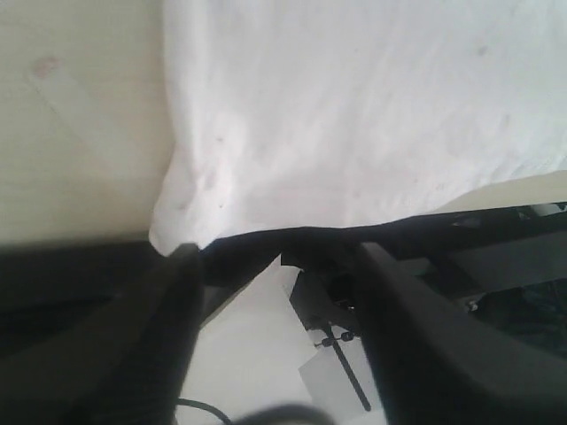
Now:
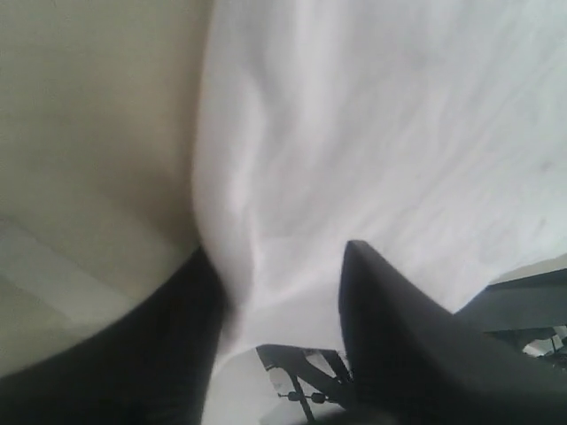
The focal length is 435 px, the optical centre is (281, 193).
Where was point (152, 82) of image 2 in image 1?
out of view
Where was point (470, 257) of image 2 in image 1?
[438, 150]
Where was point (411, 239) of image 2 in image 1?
[370, 123]
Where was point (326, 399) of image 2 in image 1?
[353, 335]
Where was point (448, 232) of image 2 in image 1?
[405, 119]
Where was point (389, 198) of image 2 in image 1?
[335, 75]
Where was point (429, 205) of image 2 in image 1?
[376, 87]
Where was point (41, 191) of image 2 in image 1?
[74, 42]
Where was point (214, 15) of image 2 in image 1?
out of view
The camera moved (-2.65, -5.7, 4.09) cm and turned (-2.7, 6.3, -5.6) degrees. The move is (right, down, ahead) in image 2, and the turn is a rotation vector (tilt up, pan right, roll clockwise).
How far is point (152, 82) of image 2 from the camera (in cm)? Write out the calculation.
Same point in image 1: out of view, so can't triangulate
Depth by eye ~ 7.3 cm
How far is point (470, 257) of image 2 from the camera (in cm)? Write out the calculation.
Same point in image 1: (438, 150)
Lens distortion: small
Corrected for the turn = (438, 150) rotated by (2.7, -6.3, 5.6) degrees = (391, 144)
Disparity in y = 144 - 257 = -113 px
Pixels from centre = 144 - 193 = -49 px
Depth = (focal length * move down - pixels from centre * move ahead) / disparity = (435 * (-5.7) - (-49) * 4.09) / (-113) = (-2479.5 - (-200.41)) / (-113) = -2279.09 / (-113) = 20.2 cm
